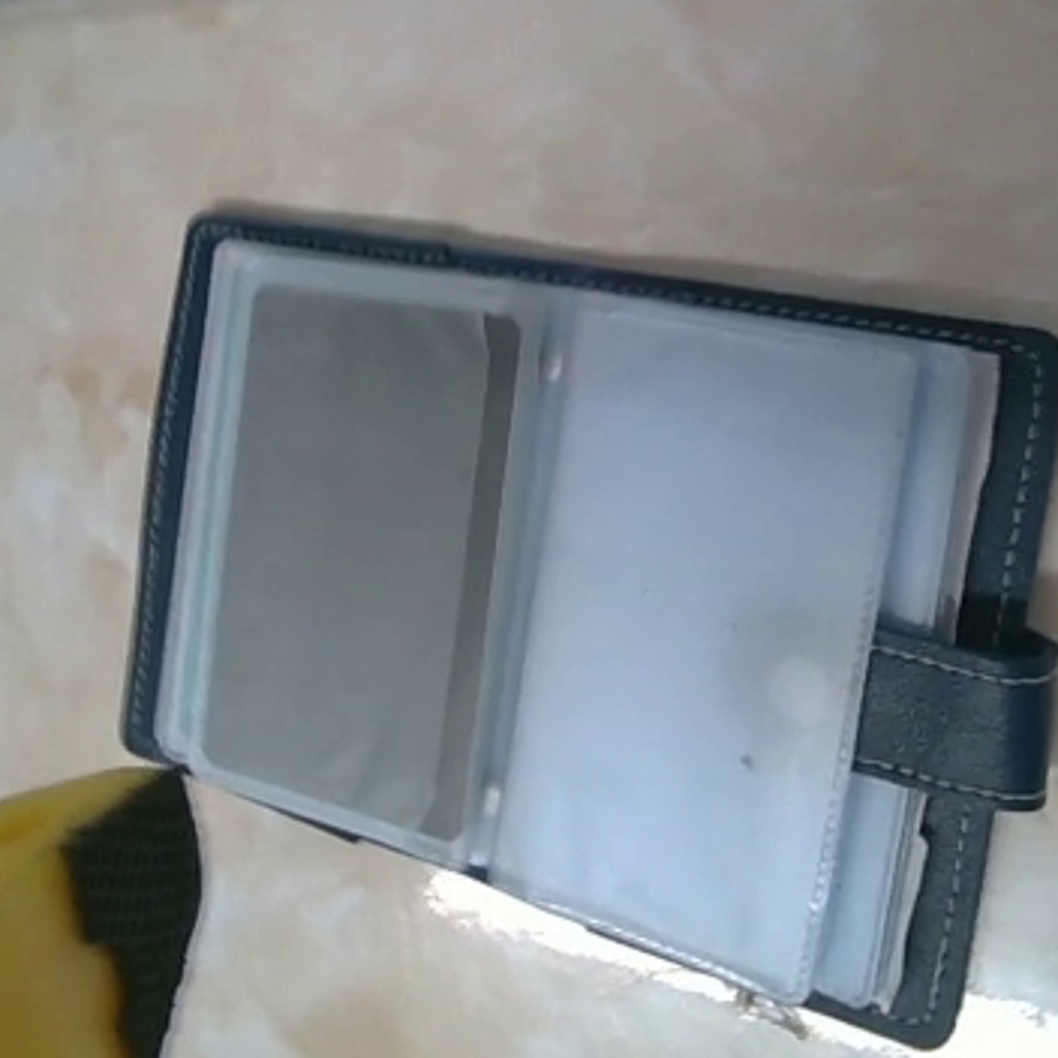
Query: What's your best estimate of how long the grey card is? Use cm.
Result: About 8.4 cm.
